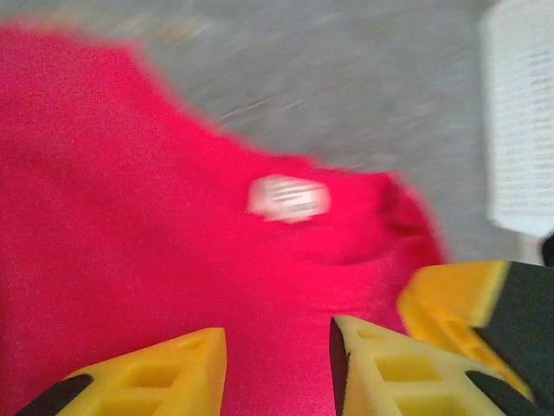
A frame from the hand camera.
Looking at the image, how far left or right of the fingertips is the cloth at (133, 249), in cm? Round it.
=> I'd say 6 cm to the left.
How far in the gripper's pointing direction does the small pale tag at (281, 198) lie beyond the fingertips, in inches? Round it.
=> About 4 in.
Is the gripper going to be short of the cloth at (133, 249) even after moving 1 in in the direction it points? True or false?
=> true
